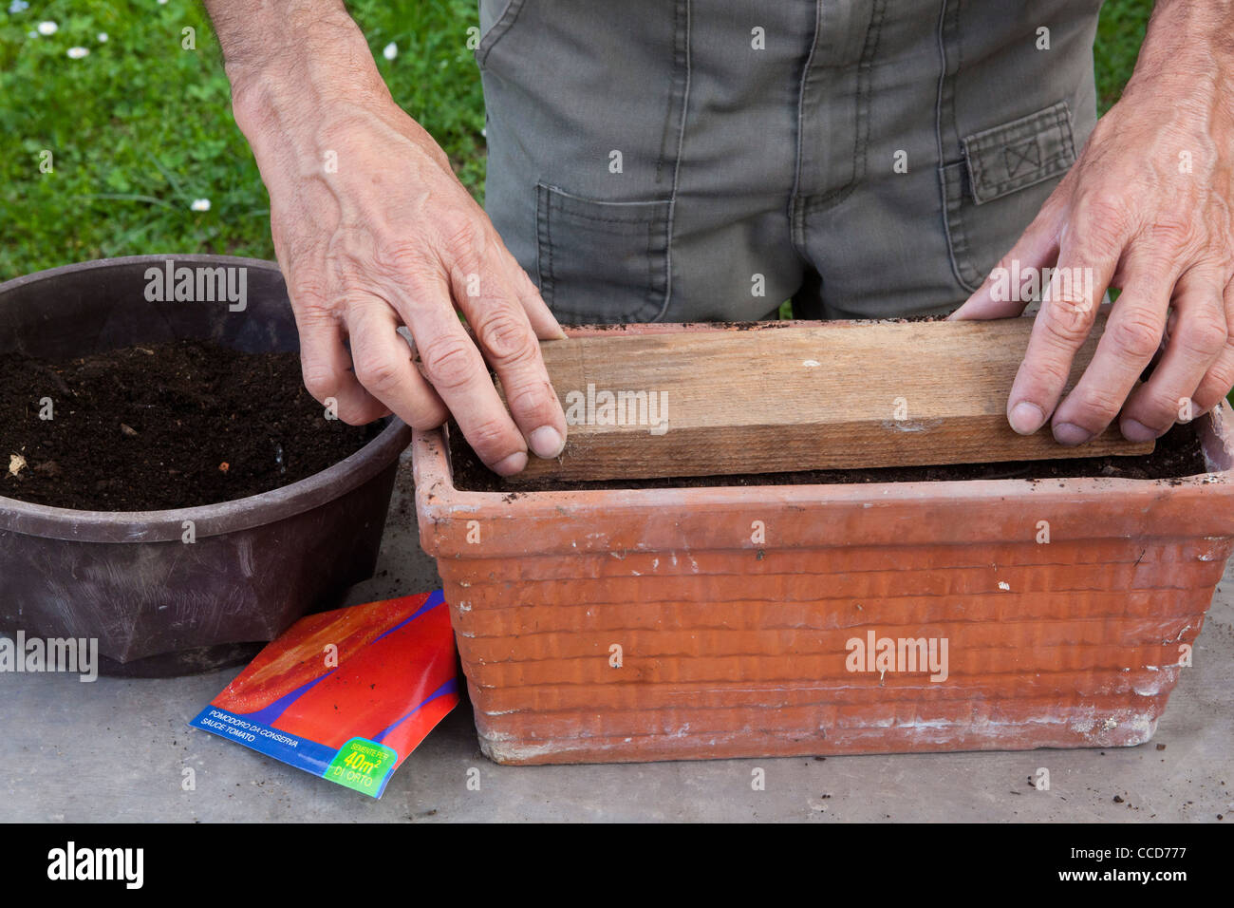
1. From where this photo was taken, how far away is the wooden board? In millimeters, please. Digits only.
768
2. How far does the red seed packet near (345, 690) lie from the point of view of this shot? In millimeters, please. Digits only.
798
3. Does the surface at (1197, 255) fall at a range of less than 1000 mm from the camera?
yes
